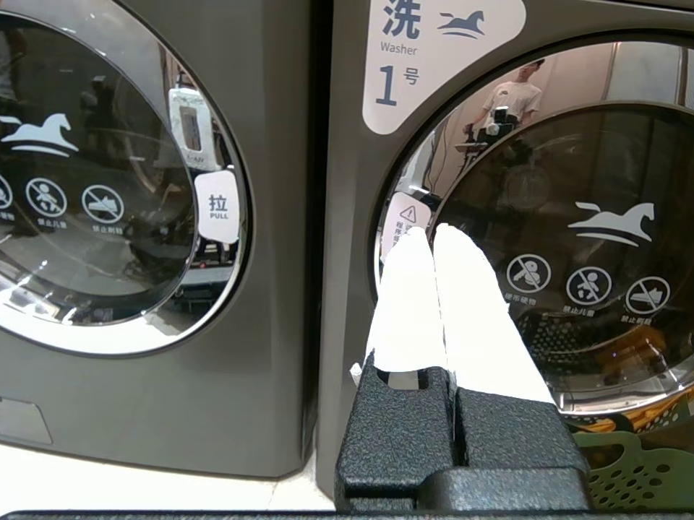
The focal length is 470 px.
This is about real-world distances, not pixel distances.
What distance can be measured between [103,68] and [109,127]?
69 mm

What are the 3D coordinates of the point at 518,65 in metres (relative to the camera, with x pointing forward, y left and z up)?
(0.447, -0.167, 0.190)

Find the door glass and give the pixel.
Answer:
(546, 207)

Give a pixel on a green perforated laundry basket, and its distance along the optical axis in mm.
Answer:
[650,479], 675 mm

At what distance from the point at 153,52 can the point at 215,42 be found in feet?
0.24

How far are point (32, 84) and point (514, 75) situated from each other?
547 mm

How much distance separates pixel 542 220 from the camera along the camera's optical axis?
0.53 meters

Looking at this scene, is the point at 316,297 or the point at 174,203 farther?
the point at 316,297

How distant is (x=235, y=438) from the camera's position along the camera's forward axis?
85.2 cm

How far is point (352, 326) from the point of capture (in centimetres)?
66.4

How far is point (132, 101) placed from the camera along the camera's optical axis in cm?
57.4

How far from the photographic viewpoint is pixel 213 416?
82.7 centimetres

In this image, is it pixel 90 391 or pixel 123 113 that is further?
pixel 90 391

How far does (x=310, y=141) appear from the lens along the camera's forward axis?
59.3 centimetres

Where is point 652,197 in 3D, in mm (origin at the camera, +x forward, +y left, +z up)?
(494, -339, 70)

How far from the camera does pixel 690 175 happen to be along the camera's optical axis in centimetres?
47.5

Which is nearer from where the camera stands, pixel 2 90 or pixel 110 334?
pixel 2 90

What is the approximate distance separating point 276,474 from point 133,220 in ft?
1.75

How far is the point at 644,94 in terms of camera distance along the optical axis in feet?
1.43
